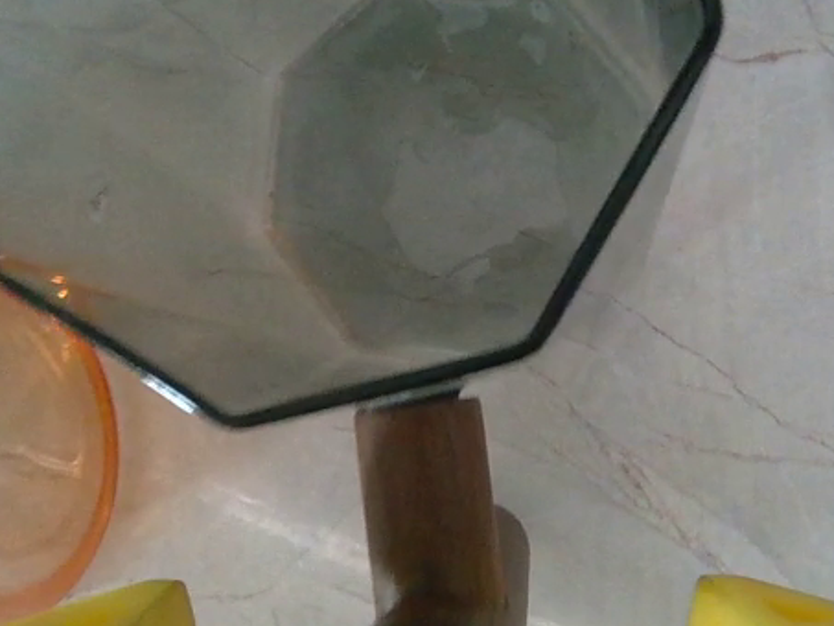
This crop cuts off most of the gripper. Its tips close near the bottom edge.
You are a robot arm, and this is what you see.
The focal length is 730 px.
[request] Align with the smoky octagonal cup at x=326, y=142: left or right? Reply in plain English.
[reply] My answer: left.
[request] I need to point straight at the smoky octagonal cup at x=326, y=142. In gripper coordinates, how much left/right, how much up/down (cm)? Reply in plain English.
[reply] Go 2.5 centimeters to the left and 4.0 centimeters up.
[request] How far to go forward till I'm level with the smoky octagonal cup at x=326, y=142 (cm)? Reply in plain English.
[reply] Roughly 10.4 centimeters.
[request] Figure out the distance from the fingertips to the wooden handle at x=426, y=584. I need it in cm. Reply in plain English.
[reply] About 1.1 centimeters straight-line.
